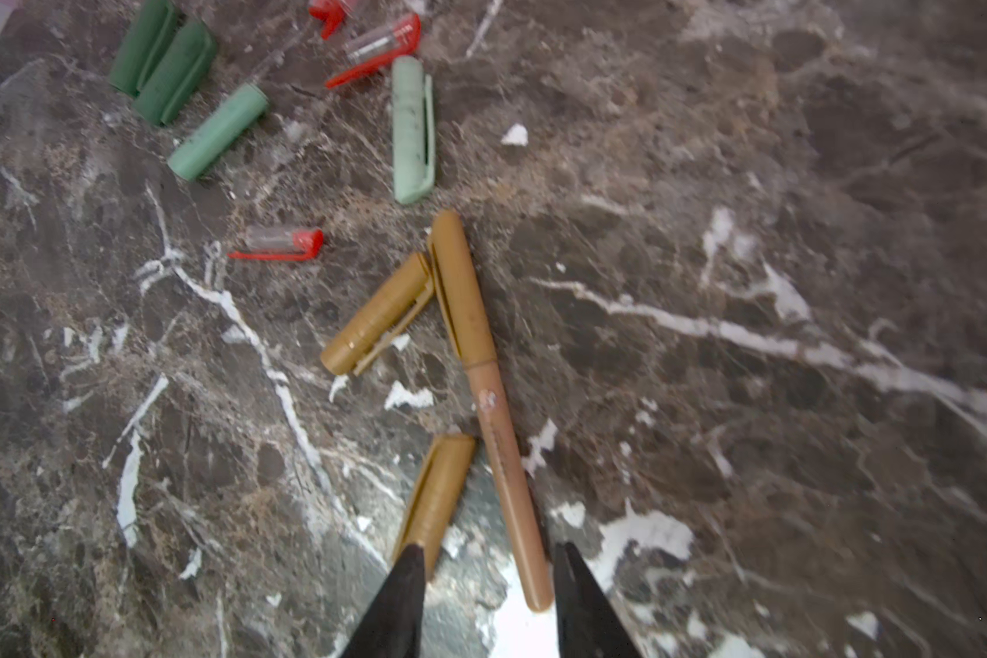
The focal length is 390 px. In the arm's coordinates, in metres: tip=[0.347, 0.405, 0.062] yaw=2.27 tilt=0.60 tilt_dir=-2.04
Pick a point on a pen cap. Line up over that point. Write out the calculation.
Pen cap: at (441, 480)
Where the gripper would land: (518, 477)
Offset right in the picture ≈ -0.029 m
Offset up in the picture ≈ -0.003 m
Picture right, in the arm's axes = (cos(yaw), sin(yaw)) = (cos(2.27), sin(2.27)) = (-0.644, 0.765)
Picture up, in the arm's axes = (-sin(yaw), cos(yaw)) = (-0.765, -0.644)
Move = offset right * picture right + offset up * picture up = -0.029 * (-0.644, 0.765) + (-0.003) * (-0.765, -0.644) = (0.021, -0.020) m
Target = tip + move = (0.347, 0.405) + (0.021, -0.020) = (0.368, 0.385) m
Length of the move = sqrt(0.021^2 + (-0.020)^2) = 0.029 m
Already lined up (within 0.02 m)? 0.029 >= 0.02, so no
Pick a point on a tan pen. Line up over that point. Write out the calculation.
Tan pen: at (452, 267)
Where the gripper would land: (518, 477)
Offset right in the picture ≈ -0.027 m
Offset up in the picture ≈ 0.071 m
Picture right, in the arm's axes = (cos(yaw), sin(yaw)) = (cos(2.27), sin(2.27)) = (-0.644, 0.765)
Picture up, in the arm's axes = (-sin(yaw), cos(yaw)) = (-0.765, -0.644)
Move = offset right * picture right + offset up * picture up = -0.027 * (-0.644, 0.765) + 0.071 * (-0.765, -0.644) = (-0.037, -0.066) m
Target = tip + move = (0.347, 0.405) + (-0.037, -0.066) = (0.310, 0.339) m
Length of the move = sqrt((-0.037)^2 + (-0.066)^2) = 0.076 m
Already lined up (within 0.02 m)? 0.076 >= 0.02, so no
